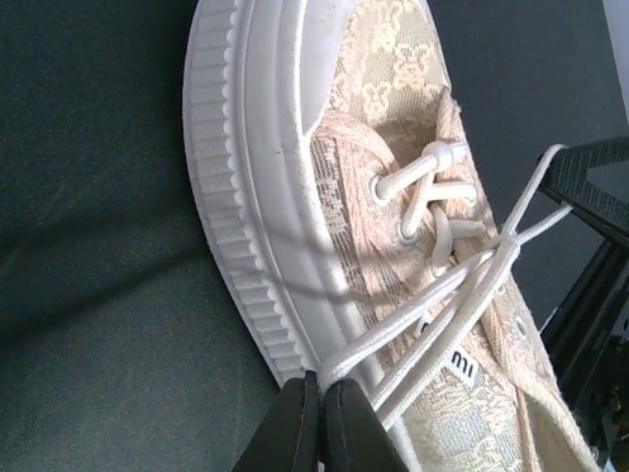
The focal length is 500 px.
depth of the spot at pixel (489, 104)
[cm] About 30.6 cm
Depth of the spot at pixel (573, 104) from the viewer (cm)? About 42.2 cm
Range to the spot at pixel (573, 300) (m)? About 0.374 m
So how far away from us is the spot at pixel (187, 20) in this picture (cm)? About 15.9 cm
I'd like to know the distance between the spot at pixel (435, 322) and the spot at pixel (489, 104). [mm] About 220 mm
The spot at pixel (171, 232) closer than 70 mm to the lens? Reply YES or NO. NO
